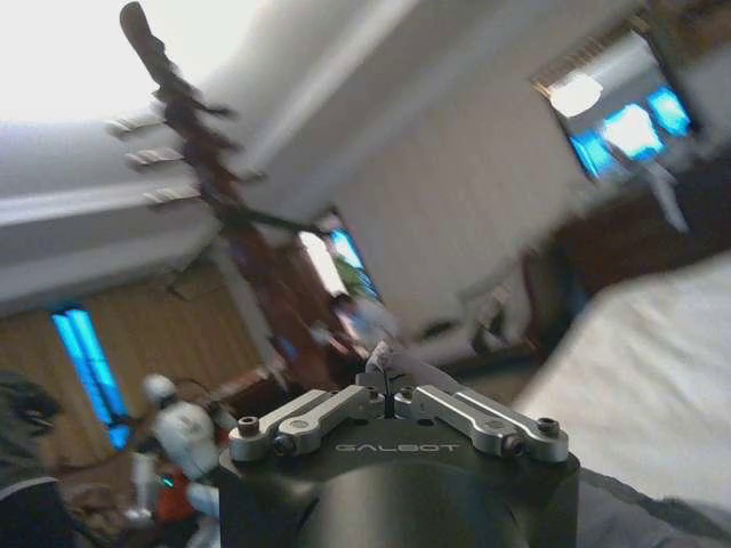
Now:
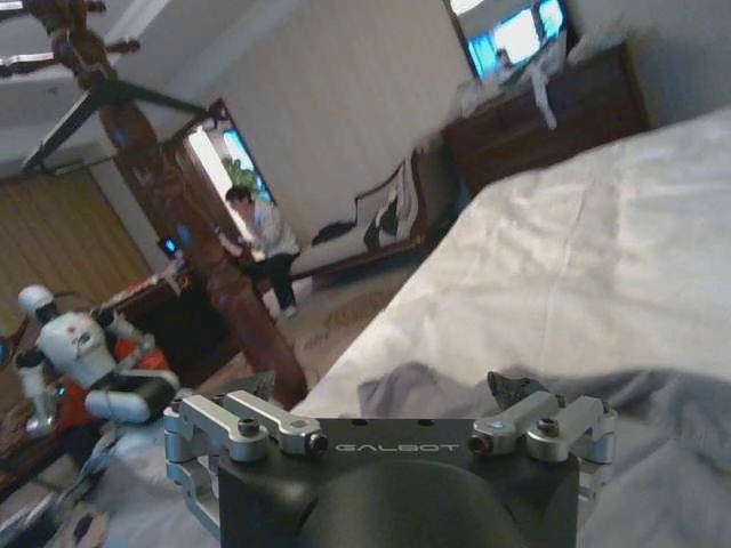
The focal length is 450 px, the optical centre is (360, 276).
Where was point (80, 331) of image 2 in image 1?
[192, 422]
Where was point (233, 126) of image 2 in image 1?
[344, 228]
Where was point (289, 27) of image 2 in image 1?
[399, 141]
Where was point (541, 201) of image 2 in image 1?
[683, 319]
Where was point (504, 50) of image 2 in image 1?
[618, 149]
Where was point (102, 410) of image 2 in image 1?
[201, 504]
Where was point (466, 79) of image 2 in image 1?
[578, 179]
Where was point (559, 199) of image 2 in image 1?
[706, 318]
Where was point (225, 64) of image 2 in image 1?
[340, 175]
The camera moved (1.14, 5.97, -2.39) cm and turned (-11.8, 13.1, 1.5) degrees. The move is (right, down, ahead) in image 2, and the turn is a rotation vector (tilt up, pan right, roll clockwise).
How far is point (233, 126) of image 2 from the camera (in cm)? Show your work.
In image 1: (344, 228)
Lens distortion: small
Corrected for the turn = (344, 228) rotated by (11.8, -13.1, -1.5) degrees = (232, 129)
Shift in y = 129 - 126 = 3 px, too small to triangulate
Depth by eye ~ 457.5 cm
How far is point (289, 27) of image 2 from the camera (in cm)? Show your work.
In image 1: (399, 141)
Lens distortion: small
Corrected for the turn = (399, 141) rotated by (11.8, -13.1, -1.5) degrees = (289, 30)
Shift in y = 30 - 27 = 3 px, too small to triangulate
Depth by eye ~ 382.8 cm
